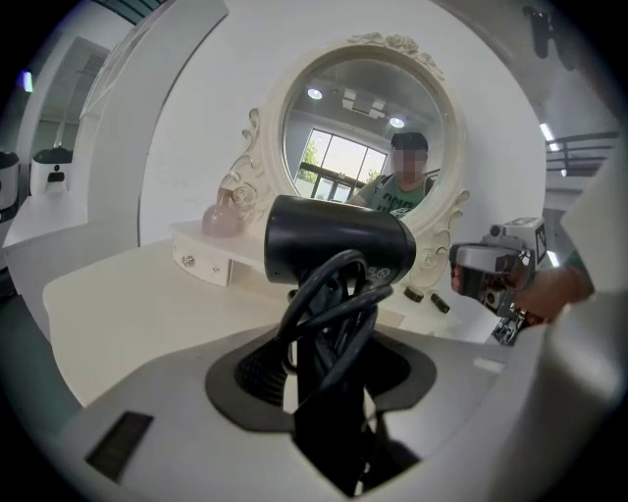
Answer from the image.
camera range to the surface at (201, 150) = 33.0 cm
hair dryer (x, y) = (338, 245)
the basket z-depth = not in this picture
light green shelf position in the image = no light green shelf in this image
